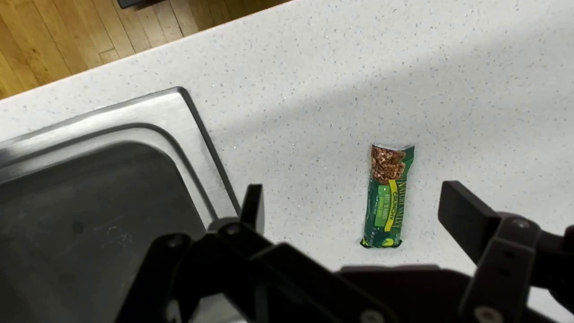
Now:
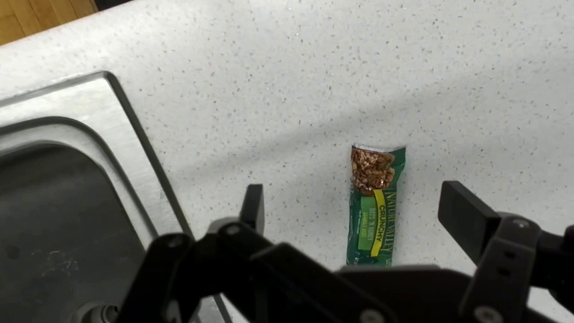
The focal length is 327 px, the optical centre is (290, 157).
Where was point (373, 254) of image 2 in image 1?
[386, 229]
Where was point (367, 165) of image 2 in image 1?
[383, 160]
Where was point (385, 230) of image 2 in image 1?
[397, 211]
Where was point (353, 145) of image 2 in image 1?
[373, 144]
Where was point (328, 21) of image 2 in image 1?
[356, 46]
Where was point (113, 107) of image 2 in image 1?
[185, 115]
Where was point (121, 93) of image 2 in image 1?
[191, 104]
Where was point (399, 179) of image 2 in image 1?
[409, 171]
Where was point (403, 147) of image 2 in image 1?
[413, 146]
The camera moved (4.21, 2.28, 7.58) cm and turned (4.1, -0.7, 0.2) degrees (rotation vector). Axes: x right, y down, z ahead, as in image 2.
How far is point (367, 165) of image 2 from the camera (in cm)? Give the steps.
In image 1: (383, 160)
Lens distortion: small
With the camera's turn undone = (383, 160) rotated by (-4.1, 0.7, -0.2) degrees = (388, 183)
Parallax in x = 388 - 367 = 21 px
Pixels from centre = 388 - 290 = 98 px
Depth = (focal length · move right - pixels from centre · move ahead) / parallax = (327 · 4.21 - 98 · 7.58) / 21 = (1376.67 - 742.84) / 21 = 633.83 / 21 = 30.2 cm
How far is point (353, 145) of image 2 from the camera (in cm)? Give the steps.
In image 1: (373, 144)
Lens distortion: small
With the camera's turn undone = (373, 144) rotated by (-4.1, 0.7, -0.2) degrees = (377, 167)
Parallax in x = 377 - 353 = 24 px
Pixels from centre = 377 - 290 = 87 px
Depth = (focal length · move right - pixels from centre · move ahead) / parallax = (327 · 4.21 - 87 · 7.58) / 24 = (1376.67 - 659.46) / 24 = 717.21 / 24 = 29.9 cm
